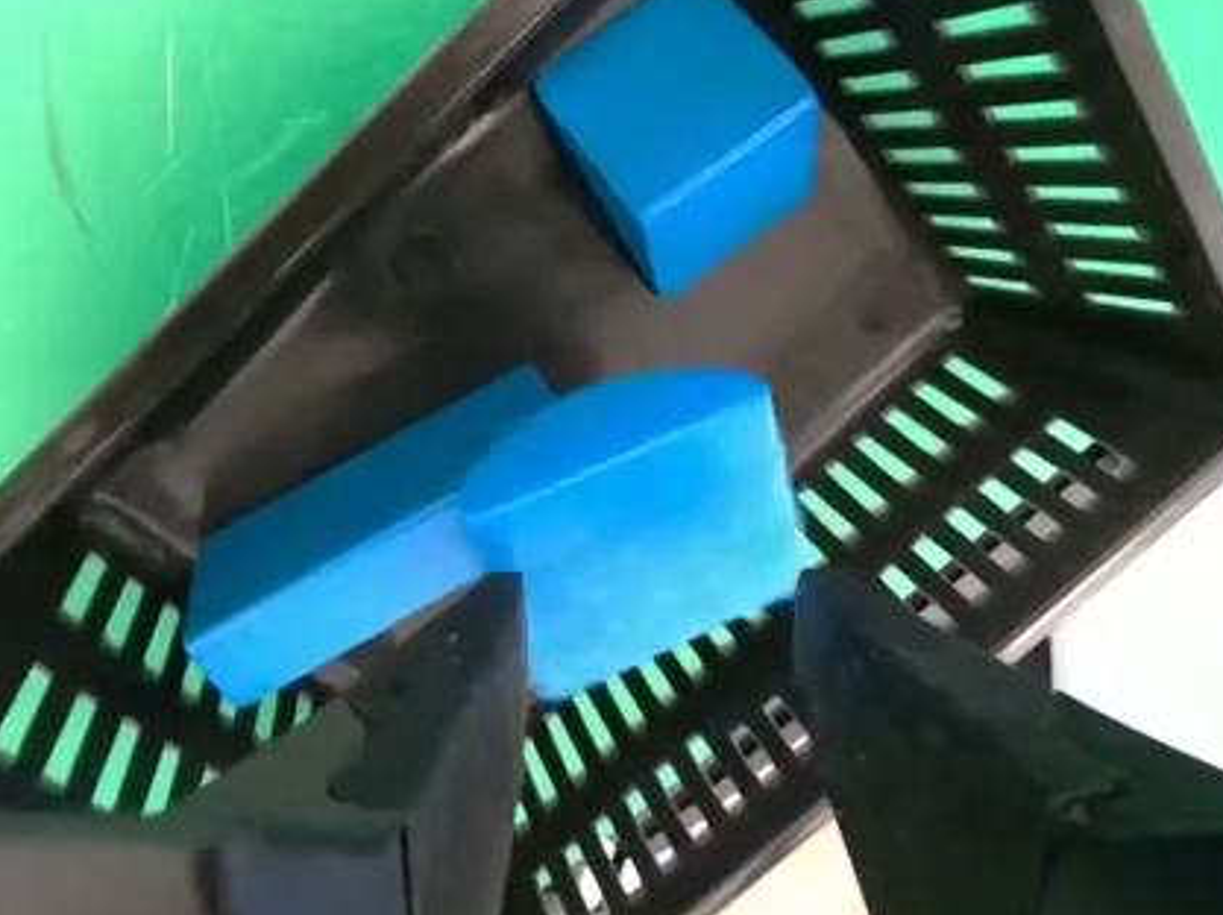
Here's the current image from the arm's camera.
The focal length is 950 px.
the small blue block near <681, 107> grip opening: 3.0 centimetres
distance camera to the small blue block near <681, 107>: 12.8 centimetres
